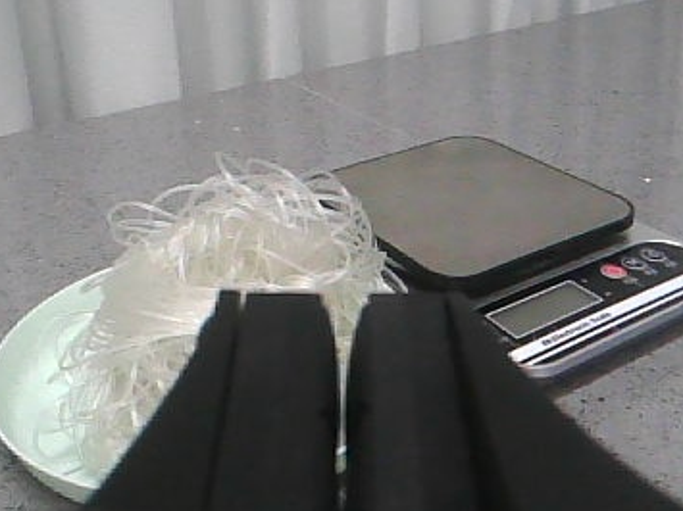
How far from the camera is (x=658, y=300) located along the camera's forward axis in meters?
0.44

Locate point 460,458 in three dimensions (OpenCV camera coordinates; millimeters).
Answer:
(11, 18, 90)

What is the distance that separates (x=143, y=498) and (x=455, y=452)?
0.095 ft

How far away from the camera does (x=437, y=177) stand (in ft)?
1.75

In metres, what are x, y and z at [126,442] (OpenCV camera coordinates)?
(-0.077, 0.066, 0.351)

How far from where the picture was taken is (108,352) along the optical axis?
1.212 ft

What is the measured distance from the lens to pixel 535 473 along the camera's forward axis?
0.08 meters

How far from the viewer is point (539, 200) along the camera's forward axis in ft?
1.65

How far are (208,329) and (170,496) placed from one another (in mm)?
30

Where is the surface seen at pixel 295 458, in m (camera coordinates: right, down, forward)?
(-0.004, 0.018, 0.087)

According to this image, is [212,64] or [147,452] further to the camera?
[212,64]

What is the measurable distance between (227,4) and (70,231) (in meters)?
0.32

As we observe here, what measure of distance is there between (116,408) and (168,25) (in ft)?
1.55

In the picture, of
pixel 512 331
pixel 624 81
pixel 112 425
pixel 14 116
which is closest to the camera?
pixel 112 425

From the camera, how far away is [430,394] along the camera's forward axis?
3.87 inches

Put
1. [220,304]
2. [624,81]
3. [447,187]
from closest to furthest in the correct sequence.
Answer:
[220,304], [447,187], [624,81]

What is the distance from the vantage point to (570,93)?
77.4 cm

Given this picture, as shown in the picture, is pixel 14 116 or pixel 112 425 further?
pixel 14 116

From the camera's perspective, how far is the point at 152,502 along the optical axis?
0.08 metres

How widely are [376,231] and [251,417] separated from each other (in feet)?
1.25

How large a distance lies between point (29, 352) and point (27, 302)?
2.91 inches

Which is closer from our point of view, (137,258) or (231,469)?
(231,469)

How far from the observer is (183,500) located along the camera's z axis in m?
0.08
